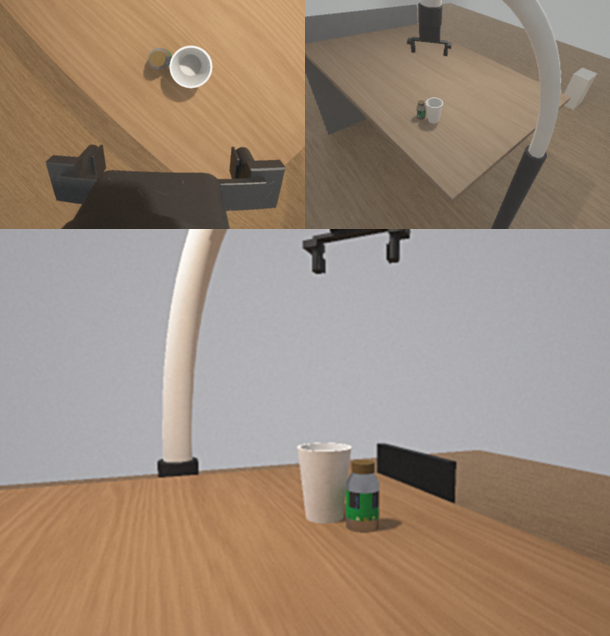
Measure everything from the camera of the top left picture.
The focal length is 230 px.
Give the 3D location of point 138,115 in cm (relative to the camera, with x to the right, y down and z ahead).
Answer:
(-3.2, 0.3, 54.3)

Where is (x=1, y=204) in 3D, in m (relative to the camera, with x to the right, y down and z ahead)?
(-1.520, 0.864, 1.878)

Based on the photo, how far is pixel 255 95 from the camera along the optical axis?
1.607ft

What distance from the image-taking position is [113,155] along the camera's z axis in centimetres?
153.0

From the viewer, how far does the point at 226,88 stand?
0.497 meters

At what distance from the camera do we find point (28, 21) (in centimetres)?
52.8

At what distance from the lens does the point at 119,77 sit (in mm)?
527

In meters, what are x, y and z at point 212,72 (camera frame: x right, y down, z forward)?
(0.129, -0.092, 0.493)

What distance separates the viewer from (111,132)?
1492 millimetres

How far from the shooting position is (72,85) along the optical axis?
4.773 ft

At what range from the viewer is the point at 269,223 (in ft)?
4.920

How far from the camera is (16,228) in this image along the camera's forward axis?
1.931 meters
